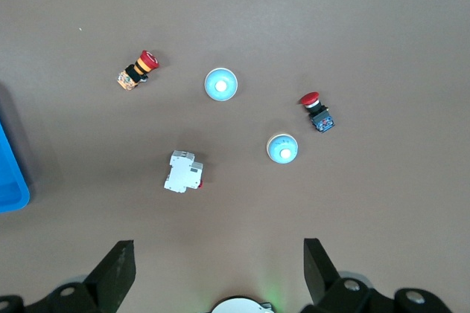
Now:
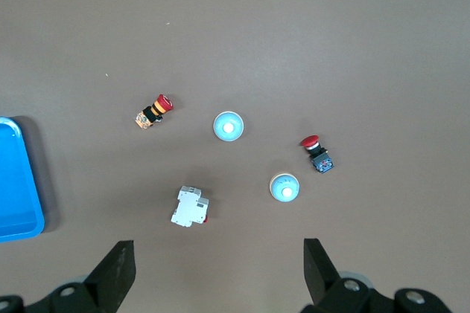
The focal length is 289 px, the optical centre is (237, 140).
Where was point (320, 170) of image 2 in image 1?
[320, 129]
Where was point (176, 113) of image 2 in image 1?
[163, 71]
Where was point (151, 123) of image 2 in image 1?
[135, 84]
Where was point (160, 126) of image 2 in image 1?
[146, 86]
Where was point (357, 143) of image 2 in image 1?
[360, 99]
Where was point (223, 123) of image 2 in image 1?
[215, 81]
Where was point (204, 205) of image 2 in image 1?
[198, 170]
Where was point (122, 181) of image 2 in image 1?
[109, 147]
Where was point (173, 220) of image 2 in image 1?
[166, 186]
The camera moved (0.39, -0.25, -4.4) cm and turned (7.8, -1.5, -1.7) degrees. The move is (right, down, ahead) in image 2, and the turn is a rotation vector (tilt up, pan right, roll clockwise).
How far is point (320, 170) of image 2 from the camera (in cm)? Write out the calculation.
Same point in image 1: (320, 129)
Lens distortion: small
With the camera's turn undone = (320, 129) rotated by (-7.8, 1.5, 1.7) degrees = (328, 171)
Shift in x = 328 − 320 = 8 px, too small to triangulate
Depth by eye ≈ 61.2 cm
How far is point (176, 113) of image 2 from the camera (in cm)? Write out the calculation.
Same point in image 1: (163, 71)
Lens distortion: small
With the camera's turn undone = (163, 71) rotated by (-7.8, 1.5, 1.7) degrees = (174, 110)
Shift in y = 110 − 113 = -3 px, too small to triangulate
Depth by eye ≈ 61.4 cm
